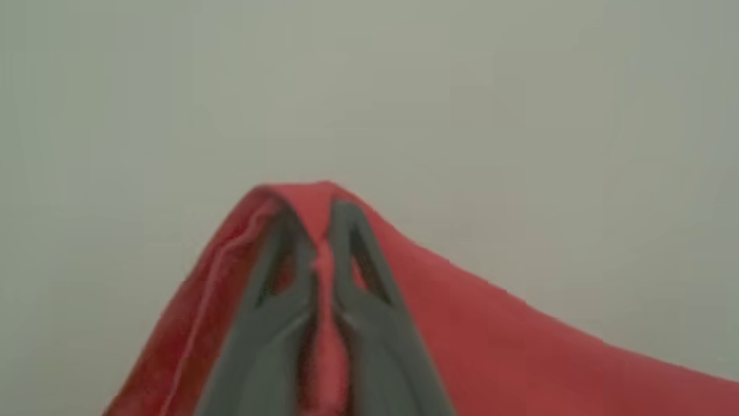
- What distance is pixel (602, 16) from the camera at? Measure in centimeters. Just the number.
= 33.1
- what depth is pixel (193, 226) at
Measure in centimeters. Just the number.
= 26.4
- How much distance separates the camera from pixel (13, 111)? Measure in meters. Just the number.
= 0.218
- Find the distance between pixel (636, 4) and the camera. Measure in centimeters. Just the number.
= 34.2
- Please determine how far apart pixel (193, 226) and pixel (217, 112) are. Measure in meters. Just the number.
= 0.054
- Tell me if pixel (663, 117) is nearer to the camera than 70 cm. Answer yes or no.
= Yes.
